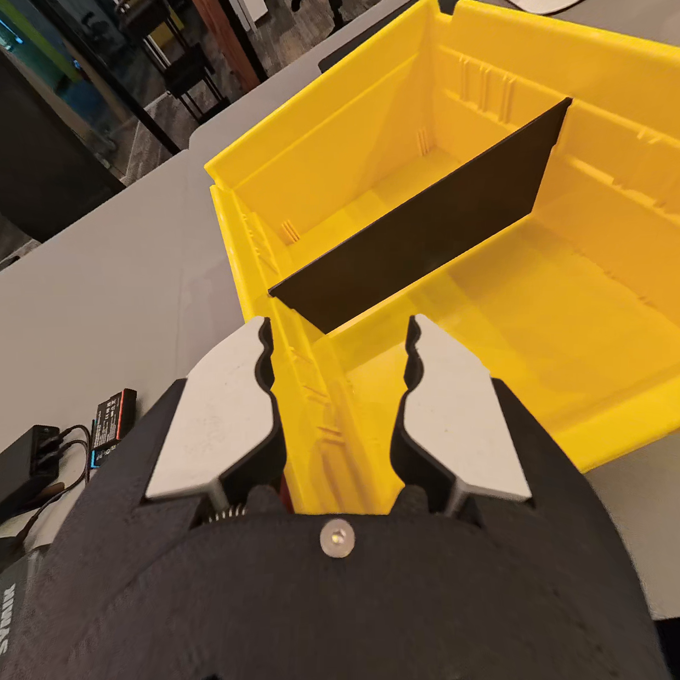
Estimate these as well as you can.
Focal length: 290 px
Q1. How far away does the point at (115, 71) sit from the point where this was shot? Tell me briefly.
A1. Depth: 3844 mm.

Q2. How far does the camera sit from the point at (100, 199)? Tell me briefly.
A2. Maybe 783 mm.

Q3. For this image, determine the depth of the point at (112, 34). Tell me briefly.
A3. Around 3798 mm.

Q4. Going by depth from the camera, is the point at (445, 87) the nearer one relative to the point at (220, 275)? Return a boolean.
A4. True

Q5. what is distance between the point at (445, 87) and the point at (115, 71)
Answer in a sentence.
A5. That's roughly 5868 mm.

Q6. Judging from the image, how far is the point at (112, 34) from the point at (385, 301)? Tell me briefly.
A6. Estimated: 6203 mm.

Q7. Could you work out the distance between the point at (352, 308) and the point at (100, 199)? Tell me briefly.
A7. Around 945 mm.

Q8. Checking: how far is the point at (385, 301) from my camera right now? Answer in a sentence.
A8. It's 233 mm away.

